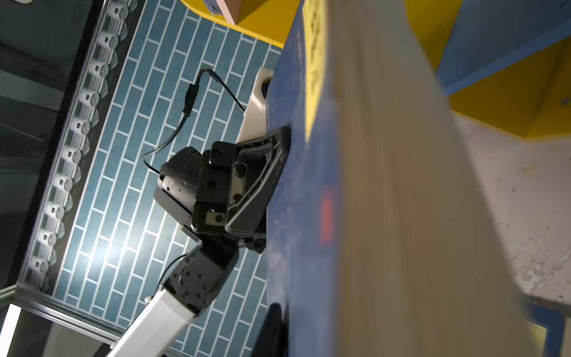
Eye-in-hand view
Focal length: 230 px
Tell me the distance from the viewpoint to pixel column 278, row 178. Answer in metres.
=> approximately 0.117 metres
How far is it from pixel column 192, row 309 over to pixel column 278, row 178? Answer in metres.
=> approximately 0.214 metres
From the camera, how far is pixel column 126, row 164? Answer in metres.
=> approximately 0.666 metres
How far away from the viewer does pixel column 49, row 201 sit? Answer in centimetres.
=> approximately 68.2 centimetres
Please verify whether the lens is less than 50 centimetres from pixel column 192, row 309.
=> yep
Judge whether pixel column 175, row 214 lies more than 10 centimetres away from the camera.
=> yep
